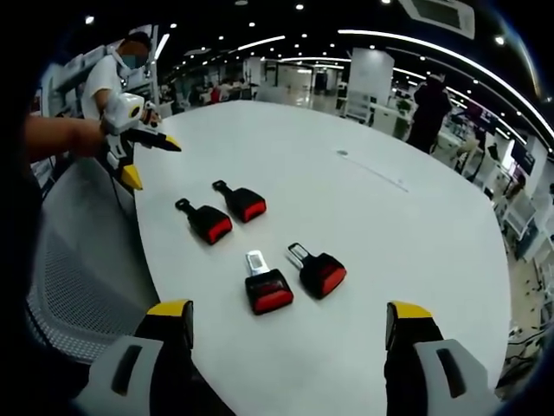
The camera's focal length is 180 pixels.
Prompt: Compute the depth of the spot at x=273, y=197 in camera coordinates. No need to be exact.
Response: 37 centimeters

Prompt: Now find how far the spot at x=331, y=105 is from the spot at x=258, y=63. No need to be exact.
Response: 274 centimeters

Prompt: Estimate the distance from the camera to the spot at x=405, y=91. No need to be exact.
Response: 318 centimeters

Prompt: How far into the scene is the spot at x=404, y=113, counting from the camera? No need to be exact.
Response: 224 centimeters

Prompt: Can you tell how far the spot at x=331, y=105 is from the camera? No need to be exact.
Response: 409 centimeters

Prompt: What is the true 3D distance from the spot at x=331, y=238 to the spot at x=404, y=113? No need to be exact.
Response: 326 centimeters

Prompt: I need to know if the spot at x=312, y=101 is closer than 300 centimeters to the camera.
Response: no

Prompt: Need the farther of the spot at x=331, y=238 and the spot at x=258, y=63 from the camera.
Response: the spot at x=258, y=63

